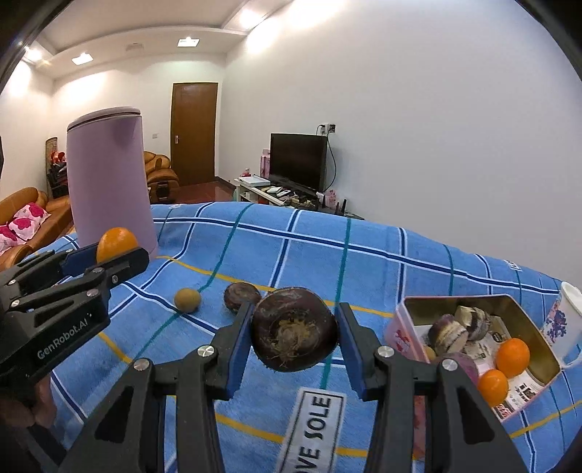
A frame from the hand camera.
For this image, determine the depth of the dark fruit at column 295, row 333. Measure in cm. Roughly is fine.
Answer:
10
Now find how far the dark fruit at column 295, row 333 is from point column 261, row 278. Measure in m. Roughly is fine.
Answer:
0.18
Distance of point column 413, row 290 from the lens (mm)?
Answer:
254
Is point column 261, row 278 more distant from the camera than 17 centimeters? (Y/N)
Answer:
Y
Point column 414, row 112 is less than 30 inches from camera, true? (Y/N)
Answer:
N
